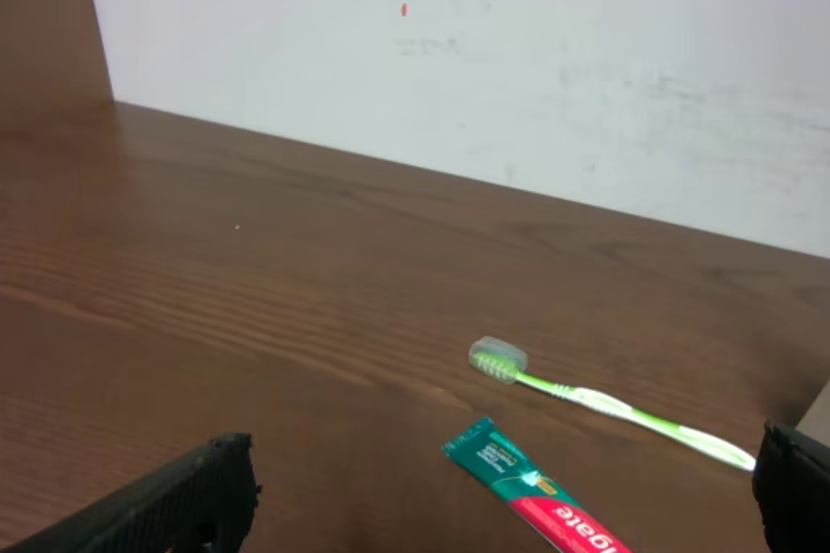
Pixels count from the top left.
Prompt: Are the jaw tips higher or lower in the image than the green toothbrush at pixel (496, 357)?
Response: Lower.

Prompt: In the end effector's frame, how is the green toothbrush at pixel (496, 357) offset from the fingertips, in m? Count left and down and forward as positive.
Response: [-0.002, 0.137, 0.222]

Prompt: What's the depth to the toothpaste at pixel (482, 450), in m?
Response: 0.291

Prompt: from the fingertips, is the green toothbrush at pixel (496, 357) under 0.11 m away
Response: No.

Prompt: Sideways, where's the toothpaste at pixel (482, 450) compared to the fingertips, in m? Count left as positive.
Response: 0.006

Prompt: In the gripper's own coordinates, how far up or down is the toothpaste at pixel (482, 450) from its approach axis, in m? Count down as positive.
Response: 0.145

